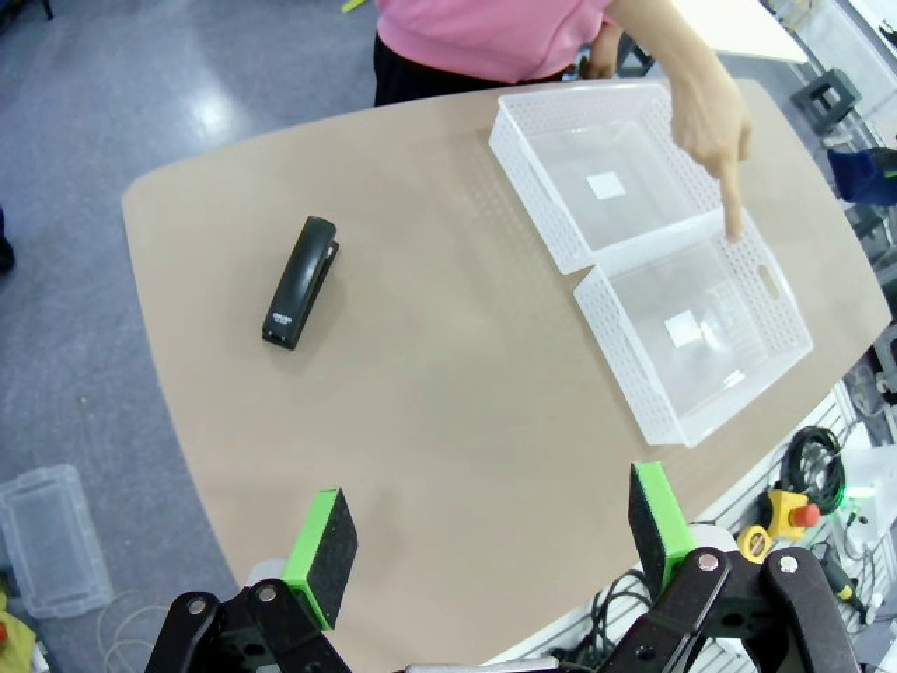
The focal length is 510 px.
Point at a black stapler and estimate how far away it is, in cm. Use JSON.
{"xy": [316, 248], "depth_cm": 43.8}
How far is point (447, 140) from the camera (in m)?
0.581
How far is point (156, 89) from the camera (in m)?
1.491
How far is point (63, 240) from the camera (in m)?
1.255
